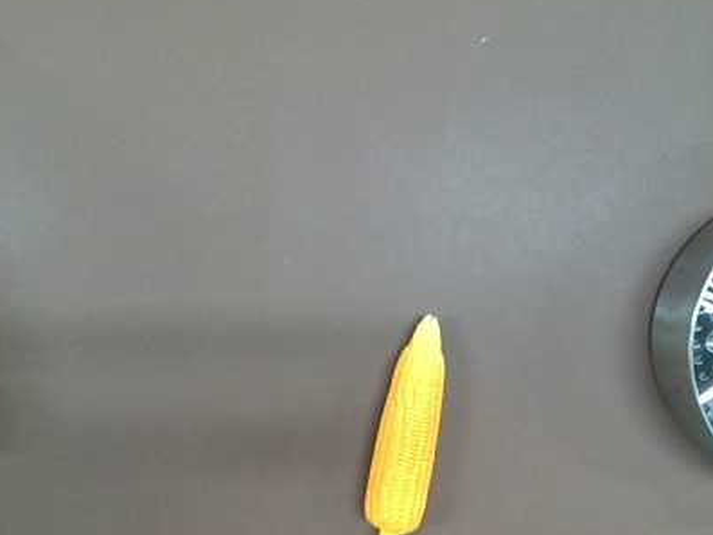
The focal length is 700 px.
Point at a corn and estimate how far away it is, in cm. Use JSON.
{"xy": [394, 501], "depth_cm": 56.9}
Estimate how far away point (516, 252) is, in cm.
56.8
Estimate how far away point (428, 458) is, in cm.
57.0
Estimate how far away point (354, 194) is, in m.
0.57
